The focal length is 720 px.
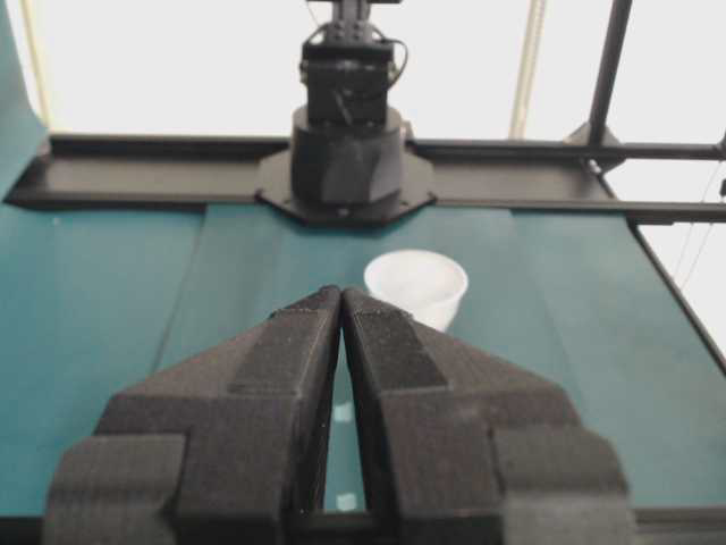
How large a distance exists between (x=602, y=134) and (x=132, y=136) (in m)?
0.655

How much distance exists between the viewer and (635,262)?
0.737 metres

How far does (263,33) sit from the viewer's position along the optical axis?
3.983ft

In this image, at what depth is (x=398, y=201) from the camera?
817mm

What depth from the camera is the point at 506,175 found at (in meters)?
0.930

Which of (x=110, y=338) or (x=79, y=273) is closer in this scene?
(x=110, y=338)

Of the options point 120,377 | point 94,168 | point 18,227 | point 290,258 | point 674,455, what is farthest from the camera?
point 94,168

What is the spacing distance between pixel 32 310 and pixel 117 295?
7.6cm

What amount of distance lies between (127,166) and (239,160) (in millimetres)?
147

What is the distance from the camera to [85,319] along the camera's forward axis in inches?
25.49

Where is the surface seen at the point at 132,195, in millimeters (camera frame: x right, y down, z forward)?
(-257, -85, 851)

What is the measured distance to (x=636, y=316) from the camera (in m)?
0.653

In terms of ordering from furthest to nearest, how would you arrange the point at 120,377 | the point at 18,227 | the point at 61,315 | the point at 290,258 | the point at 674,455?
the point at 18,227
the point at 290,258
the point at 61,315
the point at 120,377
the point at 674,455

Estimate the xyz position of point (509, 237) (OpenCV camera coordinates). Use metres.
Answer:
(0.171, -0.032, 0.773)

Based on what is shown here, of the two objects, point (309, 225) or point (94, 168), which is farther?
point (94, 168)

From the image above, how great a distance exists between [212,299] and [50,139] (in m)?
0.488

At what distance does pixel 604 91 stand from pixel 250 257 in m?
0.552

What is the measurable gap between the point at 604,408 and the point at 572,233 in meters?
0.293

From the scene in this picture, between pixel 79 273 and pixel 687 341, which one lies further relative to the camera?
pixel 79 273

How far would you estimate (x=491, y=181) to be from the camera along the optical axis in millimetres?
914

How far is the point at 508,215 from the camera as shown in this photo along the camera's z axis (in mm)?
822

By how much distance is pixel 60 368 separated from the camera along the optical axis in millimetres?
587

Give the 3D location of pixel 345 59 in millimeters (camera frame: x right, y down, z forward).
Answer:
(-4, -201, 694)
